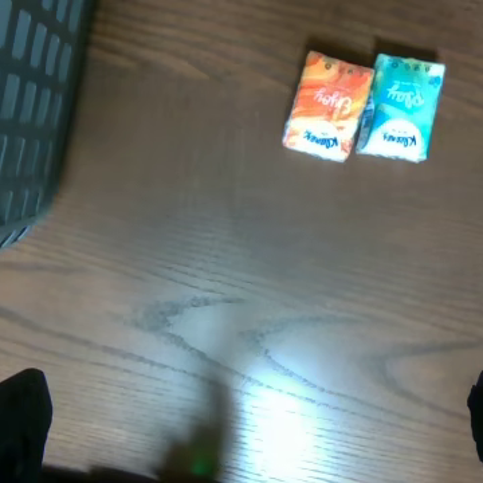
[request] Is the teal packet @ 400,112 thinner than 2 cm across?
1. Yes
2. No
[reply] 2
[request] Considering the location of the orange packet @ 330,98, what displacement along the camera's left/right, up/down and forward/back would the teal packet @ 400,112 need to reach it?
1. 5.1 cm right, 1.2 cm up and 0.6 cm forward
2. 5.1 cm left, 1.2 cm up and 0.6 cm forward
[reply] 2
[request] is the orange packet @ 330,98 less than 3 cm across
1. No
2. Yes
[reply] 1
